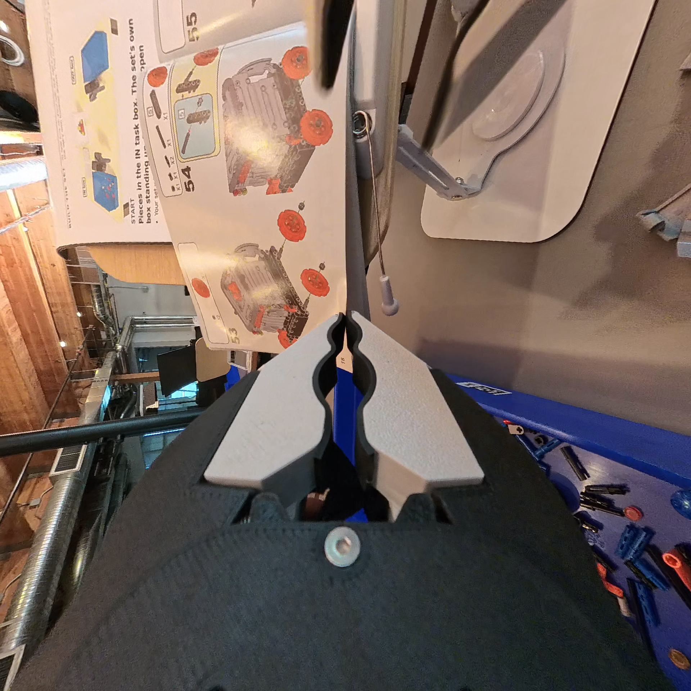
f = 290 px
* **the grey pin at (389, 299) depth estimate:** 16.2 centimetres
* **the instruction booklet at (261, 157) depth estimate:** 14.9 centimetres
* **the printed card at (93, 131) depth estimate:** 19.9 centimetres
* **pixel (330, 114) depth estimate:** 13.3 centimetres
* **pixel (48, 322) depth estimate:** 476.8 centimetres
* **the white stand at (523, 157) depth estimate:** 23.9 centimetres
